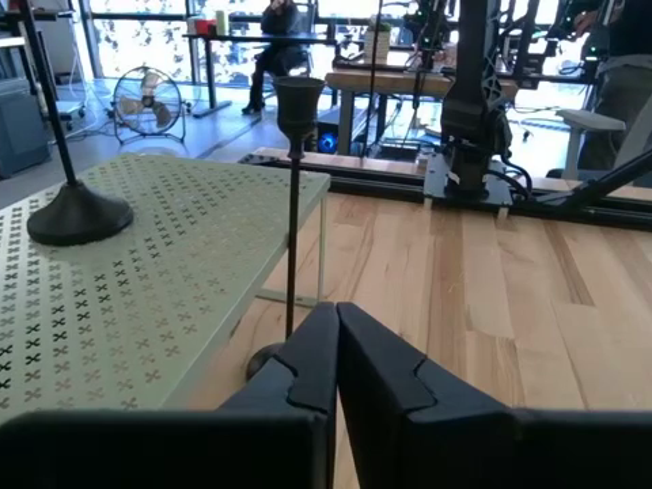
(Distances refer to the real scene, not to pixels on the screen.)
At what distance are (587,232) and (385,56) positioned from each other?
1808mm

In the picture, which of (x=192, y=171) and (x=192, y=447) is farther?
(x=192, y=171)

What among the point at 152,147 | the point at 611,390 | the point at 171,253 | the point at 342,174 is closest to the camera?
the point at 171,253

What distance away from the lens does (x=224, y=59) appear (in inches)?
158.61

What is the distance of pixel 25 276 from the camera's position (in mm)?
241

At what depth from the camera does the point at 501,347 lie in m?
0.416

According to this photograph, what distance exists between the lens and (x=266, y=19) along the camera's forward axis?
11.459 ft

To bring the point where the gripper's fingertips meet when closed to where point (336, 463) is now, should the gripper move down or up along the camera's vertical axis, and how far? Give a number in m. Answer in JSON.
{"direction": "down", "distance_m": 0.130}

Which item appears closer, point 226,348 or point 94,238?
point 94,238

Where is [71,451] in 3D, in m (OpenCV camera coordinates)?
(-0.021, 0.017, 0.034)

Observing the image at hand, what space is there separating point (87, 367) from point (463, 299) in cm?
39.0

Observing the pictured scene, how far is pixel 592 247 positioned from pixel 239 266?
1.713 feet

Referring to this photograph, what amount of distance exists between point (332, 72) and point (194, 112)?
2617 millimetres

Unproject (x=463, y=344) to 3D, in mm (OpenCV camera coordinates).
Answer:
(127, 93, 417)

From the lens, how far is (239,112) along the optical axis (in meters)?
4.372

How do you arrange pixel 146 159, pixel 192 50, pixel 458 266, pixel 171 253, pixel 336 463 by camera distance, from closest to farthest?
pixel 171 253 < pixel 336 463 < pixel 146 159 < pixel 458 266 < pixel 192 50

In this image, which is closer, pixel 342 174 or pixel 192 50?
pixel 342 174

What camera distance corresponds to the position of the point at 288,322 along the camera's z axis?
388mm

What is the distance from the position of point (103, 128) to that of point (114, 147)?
1.522 feet

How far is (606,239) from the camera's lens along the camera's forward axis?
62.1 centimetres

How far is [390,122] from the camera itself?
322.2 centimetres

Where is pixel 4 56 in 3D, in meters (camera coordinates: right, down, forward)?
(-2.290, -1.342, 2.974)

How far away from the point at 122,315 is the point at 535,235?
56.5 centimetres

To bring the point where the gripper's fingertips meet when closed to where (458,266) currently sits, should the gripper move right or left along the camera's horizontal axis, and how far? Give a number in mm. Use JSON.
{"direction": "right", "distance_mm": 155}

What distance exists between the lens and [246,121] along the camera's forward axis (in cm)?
402.8

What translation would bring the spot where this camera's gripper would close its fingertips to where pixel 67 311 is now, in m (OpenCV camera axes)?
(-0.136, 0.014, 0.106)

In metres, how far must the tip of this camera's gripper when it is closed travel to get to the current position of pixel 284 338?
0.311
